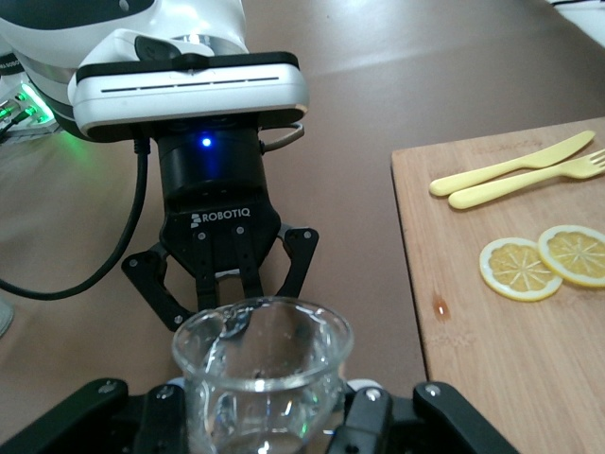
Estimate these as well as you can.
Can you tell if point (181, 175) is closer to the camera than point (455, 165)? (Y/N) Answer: Y
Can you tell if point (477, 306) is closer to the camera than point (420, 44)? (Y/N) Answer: Y
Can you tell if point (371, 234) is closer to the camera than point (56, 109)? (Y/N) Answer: N
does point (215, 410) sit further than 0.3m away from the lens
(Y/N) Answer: N
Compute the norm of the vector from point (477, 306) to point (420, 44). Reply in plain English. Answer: The real-world distance between point (477, 306) and point (420, 44) is approximately 0.543m.
